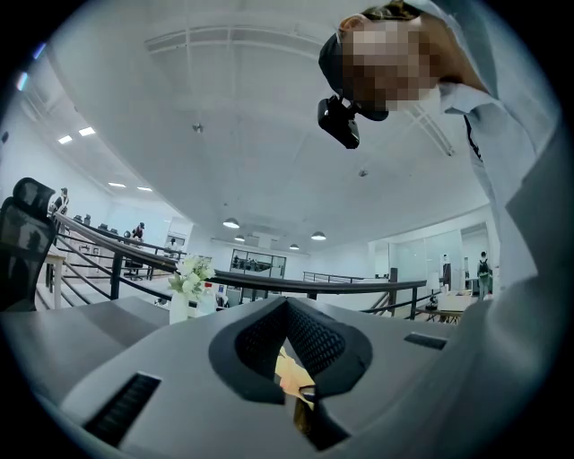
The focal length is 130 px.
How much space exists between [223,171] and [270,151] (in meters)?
1.53

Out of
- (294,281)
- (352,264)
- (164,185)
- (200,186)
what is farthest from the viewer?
(352,264)

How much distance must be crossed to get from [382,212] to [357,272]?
7.563 ft

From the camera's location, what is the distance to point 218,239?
22.140 ft

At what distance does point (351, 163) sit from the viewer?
2806 millimetres

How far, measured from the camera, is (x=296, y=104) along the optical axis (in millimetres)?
1786

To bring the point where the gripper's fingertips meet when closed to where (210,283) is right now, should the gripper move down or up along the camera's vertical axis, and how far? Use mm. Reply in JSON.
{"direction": "down", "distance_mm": 188}

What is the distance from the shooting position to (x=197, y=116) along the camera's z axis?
1886mm

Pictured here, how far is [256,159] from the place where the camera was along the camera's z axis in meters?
3.03

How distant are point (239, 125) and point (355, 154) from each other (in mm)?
2471

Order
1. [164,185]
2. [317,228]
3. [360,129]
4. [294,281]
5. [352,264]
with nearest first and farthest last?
1. [294,281]
2. [360,129]
3. [164,185]
4. [352,264]
5. [317,228]

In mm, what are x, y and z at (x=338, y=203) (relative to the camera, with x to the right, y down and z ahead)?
(1746, -827, 4361)

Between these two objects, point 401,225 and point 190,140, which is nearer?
point 190,140

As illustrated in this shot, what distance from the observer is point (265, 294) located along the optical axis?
7.24 meters

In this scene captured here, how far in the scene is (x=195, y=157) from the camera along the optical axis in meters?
2.68

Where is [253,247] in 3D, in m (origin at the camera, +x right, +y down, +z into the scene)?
(-1.737, 1.017, 6.894)

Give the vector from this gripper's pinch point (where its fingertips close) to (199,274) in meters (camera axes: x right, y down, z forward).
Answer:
(-0.332, 0.119, 0.329)

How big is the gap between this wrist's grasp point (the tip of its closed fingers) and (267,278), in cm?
75.9

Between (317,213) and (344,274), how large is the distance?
2598mm

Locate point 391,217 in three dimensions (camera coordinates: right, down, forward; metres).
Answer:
(2.743, -0.289, 3.030)

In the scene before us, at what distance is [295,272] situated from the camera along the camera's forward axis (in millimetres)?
6464

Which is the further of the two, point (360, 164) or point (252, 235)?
point (252, 235)

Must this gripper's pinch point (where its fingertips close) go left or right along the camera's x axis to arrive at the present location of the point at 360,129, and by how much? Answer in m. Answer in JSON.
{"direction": "right", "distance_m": 1.366}

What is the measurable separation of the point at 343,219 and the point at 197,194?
5049 mm

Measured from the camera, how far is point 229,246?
6786 millimetres

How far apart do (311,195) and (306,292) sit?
3.68 meters

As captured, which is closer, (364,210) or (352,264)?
(364,210)
